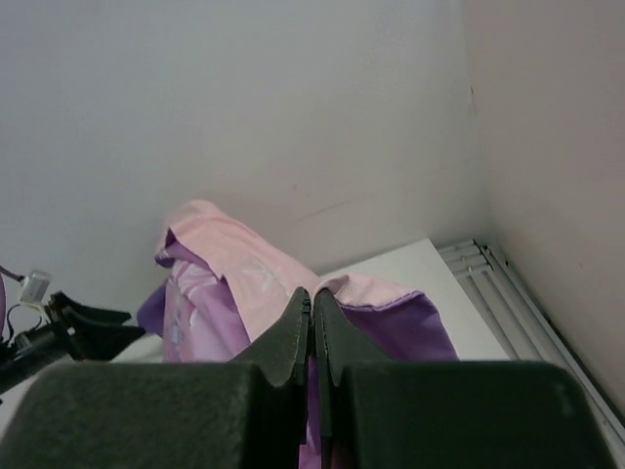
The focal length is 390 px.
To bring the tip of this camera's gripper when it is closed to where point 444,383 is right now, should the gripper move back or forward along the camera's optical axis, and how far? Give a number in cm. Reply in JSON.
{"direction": "back", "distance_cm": 11.6}

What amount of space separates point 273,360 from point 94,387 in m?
0.049

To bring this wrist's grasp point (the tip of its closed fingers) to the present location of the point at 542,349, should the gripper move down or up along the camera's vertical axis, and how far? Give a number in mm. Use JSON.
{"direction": "down", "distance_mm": 147}

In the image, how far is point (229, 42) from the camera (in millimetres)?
555

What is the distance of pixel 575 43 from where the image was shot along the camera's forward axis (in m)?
0.362

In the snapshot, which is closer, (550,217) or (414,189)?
(550,217)

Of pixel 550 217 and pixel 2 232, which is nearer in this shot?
pixel 550 217

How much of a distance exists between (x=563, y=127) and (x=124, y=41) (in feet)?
1.922

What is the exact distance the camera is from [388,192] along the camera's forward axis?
0.726 meters

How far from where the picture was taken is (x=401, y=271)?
0.751 meters

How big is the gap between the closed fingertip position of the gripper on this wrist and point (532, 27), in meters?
0.438

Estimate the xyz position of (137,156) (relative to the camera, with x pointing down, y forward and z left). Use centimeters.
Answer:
(-13.6, 64.7, 30.5)

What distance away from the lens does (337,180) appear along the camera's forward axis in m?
0.703

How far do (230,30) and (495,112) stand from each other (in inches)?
16.01

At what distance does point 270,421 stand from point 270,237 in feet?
2.384

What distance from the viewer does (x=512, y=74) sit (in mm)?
488

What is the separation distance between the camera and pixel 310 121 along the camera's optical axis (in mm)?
635

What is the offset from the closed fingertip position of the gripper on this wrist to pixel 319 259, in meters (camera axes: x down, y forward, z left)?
(0.024, 0.660, -0.007)

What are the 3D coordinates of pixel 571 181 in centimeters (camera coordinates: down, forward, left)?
(-6.6, 44.7, -29.9)

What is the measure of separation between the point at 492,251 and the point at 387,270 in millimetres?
217

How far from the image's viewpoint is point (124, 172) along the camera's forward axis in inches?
26.06

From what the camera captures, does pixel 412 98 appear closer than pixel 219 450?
No

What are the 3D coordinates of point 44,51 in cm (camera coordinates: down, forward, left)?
(-26.5, 54.1, 38.9)

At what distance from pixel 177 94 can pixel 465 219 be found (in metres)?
0.578

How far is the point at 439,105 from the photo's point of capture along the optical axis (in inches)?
24.94

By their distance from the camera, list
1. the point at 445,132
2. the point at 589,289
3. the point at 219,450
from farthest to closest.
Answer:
the point at 445,132, the point at 589,289, the point at 219,450

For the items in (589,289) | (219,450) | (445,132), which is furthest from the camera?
(445,132)
